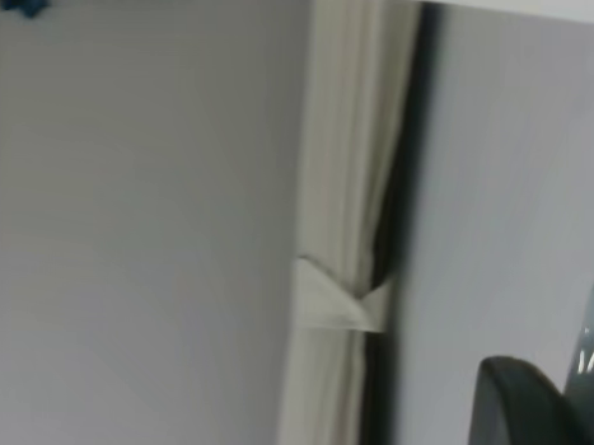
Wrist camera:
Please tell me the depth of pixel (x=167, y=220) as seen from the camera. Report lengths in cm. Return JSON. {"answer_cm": 139.8}
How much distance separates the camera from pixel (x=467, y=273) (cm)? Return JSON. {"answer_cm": 93.1}
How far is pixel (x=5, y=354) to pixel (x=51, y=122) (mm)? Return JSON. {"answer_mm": 434}
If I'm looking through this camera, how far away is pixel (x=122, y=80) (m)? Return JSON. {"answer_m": 1.368}
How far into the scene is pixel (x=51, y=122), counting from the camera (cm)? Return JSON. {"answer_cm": 137.3}
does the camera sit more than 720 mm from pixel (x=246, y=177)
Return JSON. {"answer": true}
